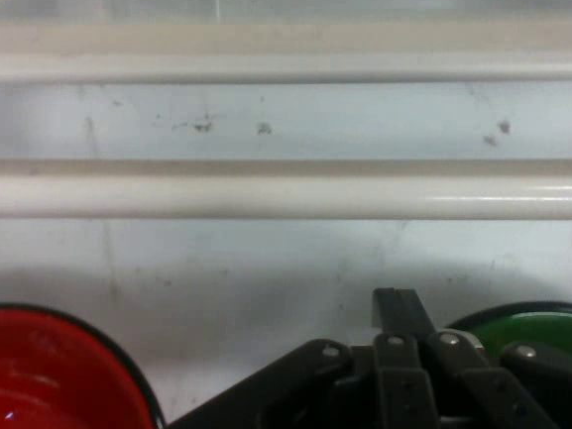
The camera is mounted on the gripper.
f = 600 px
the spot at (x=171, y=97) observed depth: 356 millimeters.
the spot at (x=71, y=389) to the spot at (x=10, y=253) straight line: 94 millimeters.
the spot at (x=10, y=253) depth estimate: 329 millimeters.
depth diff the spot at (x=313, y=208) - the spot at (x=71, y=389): -77 millimeters.
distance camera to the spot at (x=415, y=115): 341 millimeters.
